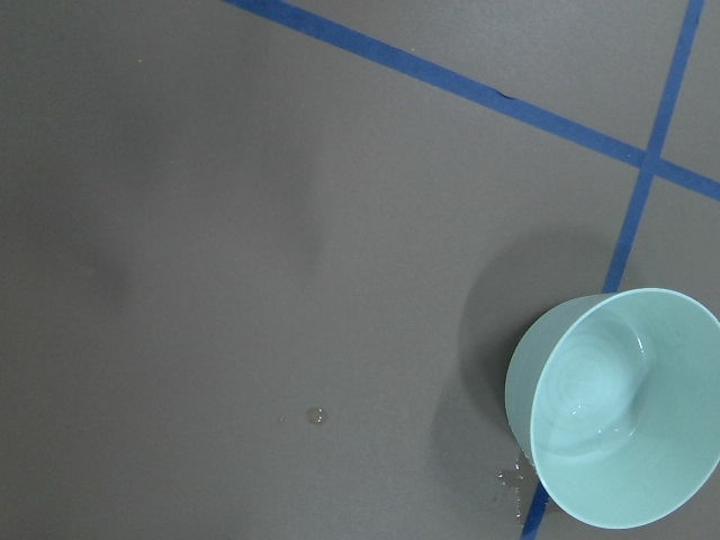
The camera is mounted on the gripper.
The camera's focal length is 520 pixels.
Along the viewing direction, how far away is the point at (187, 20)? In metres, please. 0.227
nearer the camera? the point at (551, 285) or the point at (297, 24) point at (297, 24)
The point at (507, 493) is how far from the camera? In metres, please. 0.289
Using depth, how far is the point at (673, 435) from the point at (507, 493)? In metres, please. 0.093
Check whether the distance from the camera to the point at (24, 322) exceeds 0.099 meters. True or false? True.
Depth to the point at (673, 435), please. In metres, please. 0.277
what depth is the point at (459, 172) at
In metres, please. 0.263
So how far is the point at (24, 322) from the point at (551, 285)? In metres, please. 0.255
